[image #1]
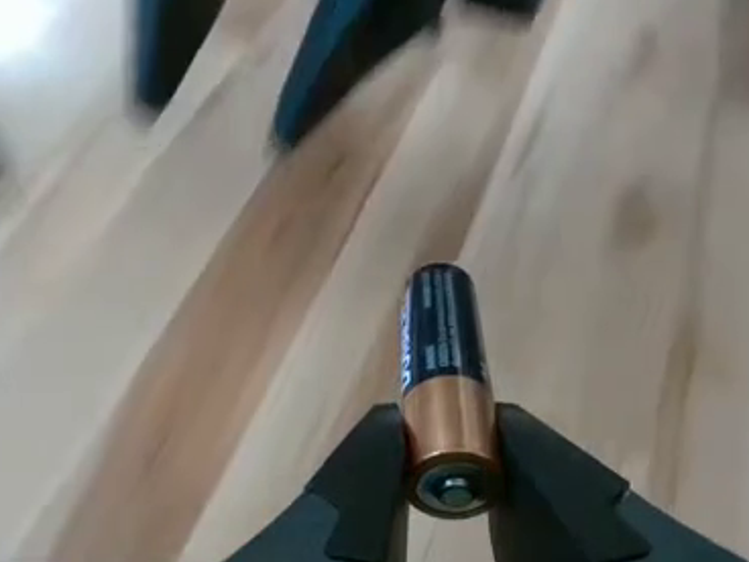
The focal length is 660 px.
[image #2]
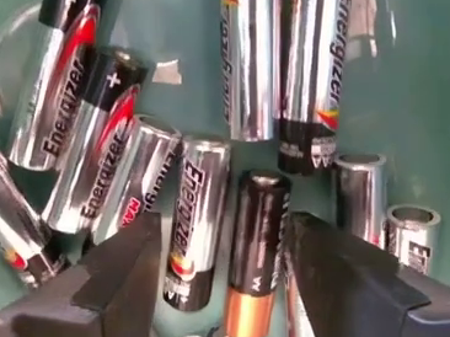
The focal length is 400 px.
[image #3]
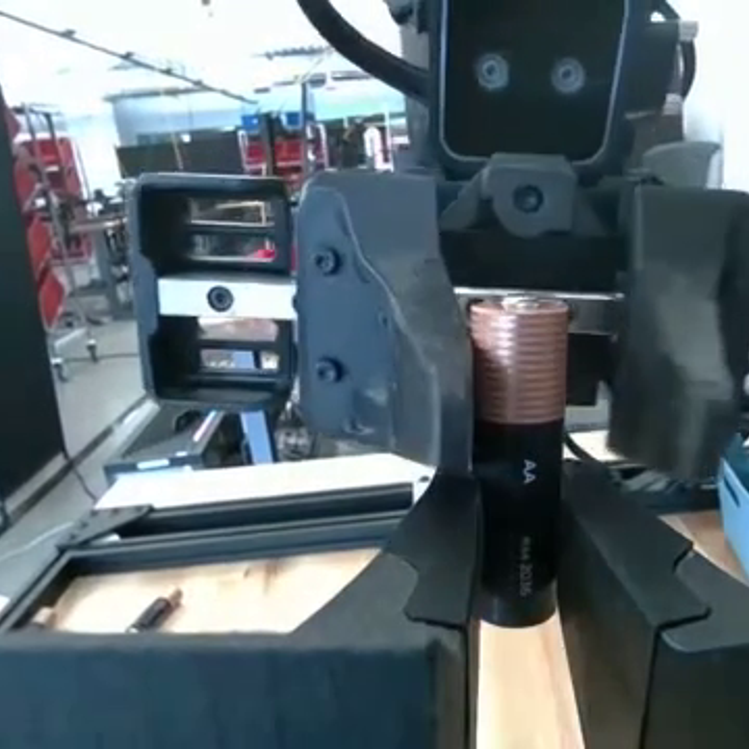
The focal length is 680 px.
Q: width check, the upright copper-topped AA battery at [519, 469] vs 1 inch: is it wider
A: no
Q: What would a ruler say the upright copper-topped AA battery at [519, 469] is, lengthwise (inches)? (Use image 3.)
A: 1.8
